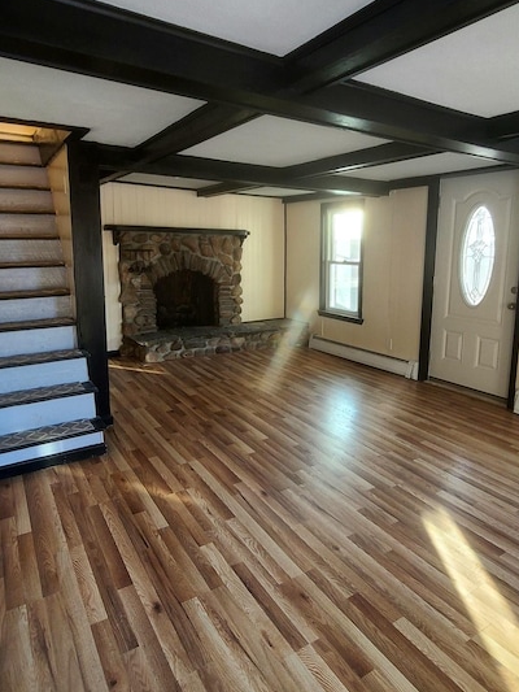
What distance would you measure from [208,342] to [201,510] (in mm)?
3572

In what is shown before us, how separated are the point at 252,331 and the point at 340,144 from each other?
11.3ft

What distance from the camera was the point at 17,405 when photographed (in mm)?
3173

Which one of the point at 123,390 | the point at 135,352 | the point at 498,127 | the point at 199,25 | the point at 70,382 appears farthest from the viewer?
the point at 135,352

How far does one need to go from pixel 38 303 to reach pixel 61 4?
273cm

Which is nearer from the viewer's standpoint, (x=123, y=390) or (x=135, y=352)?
(x=123, y=390)

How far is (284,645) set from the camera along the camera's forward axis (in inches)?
69.4

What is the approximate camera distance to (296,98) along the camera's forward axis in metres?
1.79

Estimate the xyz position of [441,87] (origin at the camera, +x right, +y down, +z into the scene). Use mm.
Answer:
(852, -1204, 2006)

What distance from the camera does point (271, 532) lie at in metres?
2.44

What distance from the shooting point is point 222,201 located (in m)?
6.36

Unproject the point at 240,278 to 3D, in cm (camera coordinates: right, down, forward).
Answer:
(-25, -101, 663)

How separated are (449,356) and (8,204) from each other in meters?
4.50

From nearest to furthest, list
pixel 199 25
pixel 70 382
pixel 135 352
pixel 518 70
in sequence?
1. pixel 199 25
2. pixel 518 70
3. pixel 70 382
4. pixel 135 352

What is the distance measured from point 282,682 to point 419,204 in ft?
15.0

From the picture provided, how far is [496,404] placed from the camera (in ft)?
14.0

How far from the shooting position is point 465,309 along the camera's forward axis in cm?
452

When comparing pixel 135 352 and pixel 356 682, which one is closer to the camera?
pixel 356 682

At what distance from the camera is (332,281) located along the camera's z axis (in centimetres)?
625

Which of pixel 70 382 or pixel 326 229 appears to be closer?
pixel 70 382

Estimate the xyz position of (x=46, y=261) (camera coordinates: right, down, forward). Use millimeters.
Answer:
(-1785, -723, 3934)

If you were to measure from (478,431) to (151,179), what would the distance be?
4536 mm

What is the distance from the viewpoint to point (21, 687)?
1.65m
